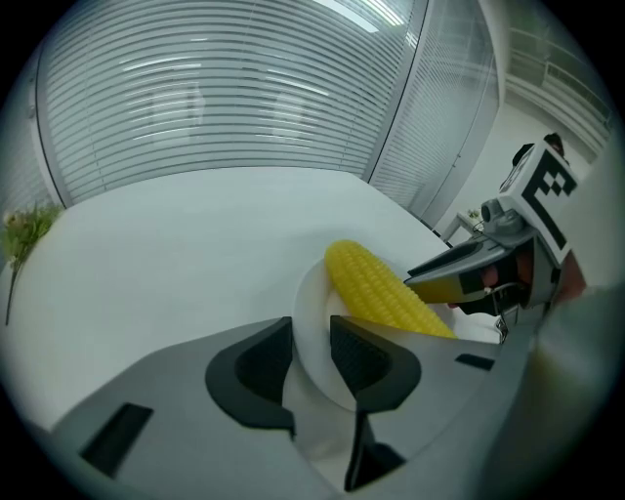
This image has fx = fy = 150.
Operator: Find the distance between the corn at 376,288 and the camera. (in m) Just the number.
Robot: 0.125
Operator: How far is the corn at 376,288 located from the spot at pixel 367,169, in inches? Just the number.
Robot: 24.5
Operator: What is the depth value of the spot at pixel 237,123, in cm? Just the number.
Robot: 27.6
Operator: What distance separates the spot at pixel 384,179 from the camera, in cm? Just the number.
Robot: 66.1
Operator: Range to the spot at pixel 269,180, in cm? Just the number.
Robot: 32.1
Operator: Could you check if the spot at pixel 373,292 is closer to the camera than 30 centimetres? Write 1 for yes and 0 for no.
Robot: 1
